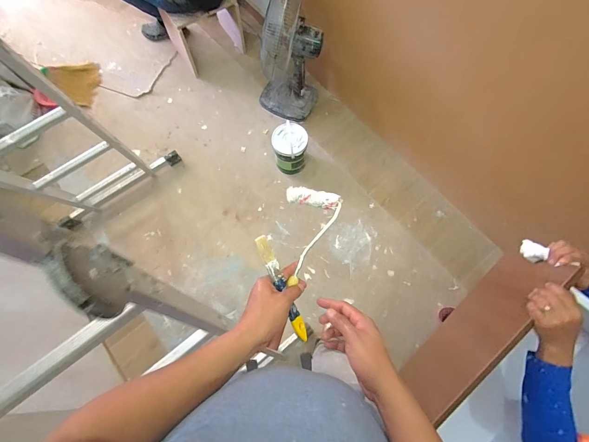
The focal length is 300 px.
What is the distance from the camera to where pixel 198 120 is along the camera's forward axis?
1.754 m

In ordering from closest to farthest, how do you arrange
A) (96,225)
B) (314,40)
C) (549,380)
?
(549,380), (314,40), (96,225)

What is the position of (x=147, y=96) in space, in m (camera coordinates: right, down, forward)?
(-0.900, -0.761, 1.822)

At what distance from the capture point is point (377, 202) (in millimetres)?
1575

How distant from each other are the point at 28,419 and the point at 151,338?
86.9 centimetres

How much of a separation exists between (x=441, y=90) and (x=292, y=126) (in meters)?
0.754

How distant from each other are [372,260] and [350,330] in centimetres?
109.3

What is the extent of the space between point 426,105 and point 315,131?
23.37 inches

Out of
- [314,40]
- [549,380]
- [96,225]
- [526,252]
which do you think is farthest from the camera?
[96,225]

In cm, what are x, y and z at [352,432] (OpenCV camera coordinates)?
(6.0, 22.0, 30.8)

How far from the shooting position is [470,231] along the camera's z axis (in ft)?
4.921

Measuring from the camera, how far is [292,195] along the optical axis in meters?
0.610

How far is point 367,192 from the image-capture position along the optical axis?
1.595 meters

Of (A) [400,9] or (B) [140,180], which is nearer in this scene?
(A) [400,9]

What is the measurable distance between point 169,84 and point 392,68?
4.334ft

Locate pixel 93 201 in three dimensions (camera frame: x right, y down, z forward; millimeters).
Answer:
(-1012, -99, 1495)

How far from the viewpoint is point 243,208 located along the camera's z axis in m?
1.569

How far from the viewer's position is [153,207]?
1.583 m

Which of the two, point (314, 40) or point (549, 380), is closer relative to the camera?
point (549, 380)

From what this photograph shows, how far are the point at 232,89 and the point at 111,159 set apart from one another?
0.800m

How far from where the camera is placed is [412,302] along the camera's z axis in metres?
1.387

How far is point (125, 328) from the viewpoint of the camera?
4.329 feet

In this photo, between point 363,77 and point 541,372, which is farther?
point 363,77
